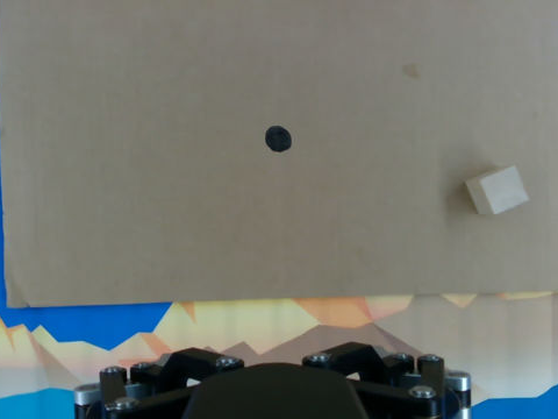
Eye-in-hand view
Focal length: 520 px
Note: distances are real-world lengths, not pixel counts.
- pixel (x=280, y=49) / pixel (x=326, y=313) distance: 8.8 inches
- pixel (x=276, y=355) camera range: 17.5 inches
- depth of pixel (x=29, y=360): 17.2 inches
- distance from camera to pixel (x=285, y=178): 17.3 inches
